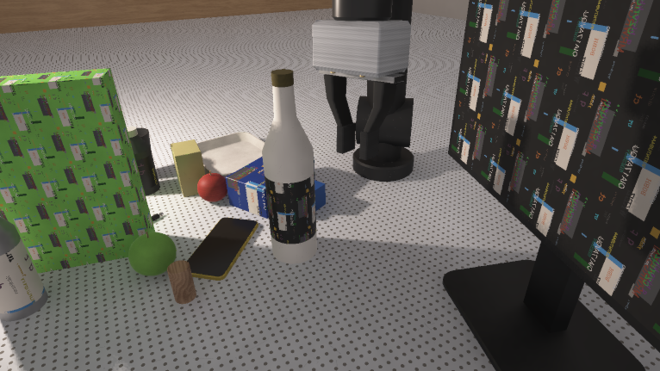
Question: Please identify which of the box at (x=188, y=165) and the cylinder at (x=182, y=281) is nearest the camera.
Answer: cylinder

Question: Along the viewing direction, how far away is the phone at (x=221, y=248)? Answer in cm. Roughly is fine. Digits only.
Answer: 68

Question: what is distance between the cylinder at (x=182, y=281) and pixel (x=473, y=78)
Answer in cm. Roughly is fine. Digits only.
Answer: 52

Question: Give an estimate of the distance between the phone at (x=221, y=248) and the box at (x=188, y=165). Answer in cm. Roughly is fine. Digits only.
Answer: 23

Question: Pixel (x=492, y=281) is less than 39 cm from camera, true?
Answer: no

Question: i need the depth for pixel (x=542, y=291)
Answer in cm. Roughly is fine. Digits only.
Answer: 52

